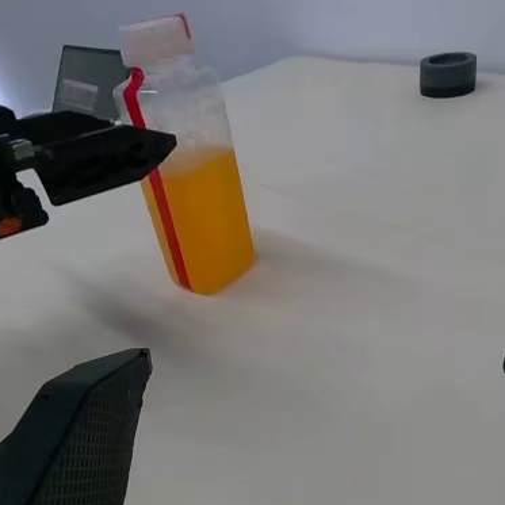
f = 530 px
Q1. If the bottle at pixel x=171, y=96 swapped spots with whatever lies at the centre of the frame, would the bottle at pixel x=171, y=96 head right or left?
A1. Right.

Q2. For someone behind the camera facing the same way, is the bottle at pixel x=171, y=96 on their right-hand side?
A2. No.

